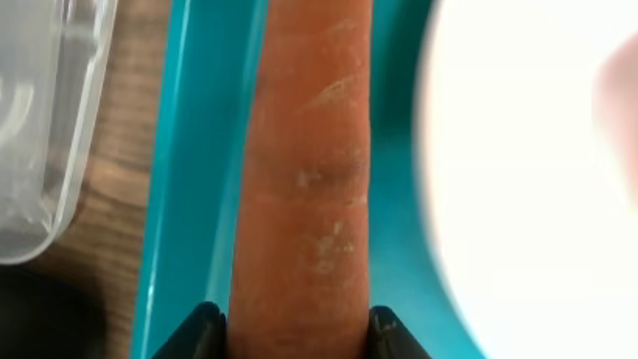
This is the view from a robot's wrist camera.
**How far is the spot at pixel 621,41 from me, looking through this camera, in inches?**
4.4 in.

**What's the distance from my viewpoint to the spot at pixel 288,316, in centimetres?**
8.2 cm.

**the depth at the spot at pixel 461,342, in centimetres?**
14.5 cm.

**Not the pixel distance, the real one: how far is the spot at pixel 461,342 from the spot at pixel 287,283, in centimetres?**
8.2 cm.

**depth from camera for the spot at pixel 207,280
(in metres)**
0.150 m.

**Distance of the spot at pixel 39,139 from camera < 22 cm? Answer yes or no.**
Yes.

